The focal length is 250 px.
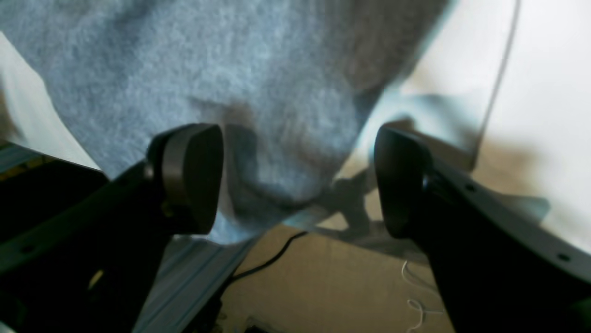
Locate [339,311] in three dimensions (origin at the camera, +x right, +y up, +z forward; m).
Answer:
(0.211, -0.700, 1.218)

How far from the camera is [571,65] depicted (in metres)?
0.08

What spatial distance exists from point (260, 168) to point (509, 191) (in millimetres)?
117

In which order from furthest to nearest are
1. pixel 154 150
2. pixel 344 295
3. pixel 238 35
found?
1. pixel 344 295
2. pixel 238 35
3. pixel 154 150

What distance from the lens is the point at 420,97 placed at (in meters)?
0.10

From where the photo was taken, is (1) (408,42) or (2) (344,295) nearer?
(1) (408,42)

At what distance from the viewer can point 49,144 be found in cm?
26.8

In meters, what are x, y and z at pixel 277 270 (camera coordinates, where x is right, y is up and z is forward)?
(-0.095, -0.527, 1.289)

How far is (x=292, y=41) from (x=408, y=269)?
3.440 ft

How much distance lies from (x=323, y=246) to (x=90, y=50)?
3.437 feet

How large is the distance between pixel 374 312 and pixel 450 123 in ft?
4.11

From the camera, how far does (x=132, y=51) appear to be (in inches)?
5.87

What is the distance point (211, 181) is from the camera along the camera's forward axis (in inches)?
3.55

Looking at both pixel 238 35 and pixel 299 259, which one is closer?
pixel 238 35

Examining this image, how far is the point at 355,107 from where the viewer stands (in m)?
0.11

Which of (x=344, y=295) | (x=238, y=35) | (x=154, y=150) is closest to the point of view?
(x=154, y=150)

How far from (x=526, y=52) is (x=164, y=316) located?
0.29 meters

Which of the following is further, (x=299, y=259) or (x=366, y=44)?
(x=299, y=259)

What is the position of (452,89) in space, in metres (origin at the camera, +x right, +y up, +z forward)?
(0.060, 0.029, 0.097)

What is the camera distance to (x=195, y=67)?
5.35 inches

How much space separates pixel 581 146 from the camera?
8.7 centimetres

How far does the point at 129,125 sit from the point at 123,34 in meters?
0.05

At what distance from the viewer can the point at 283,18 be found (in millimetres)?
107
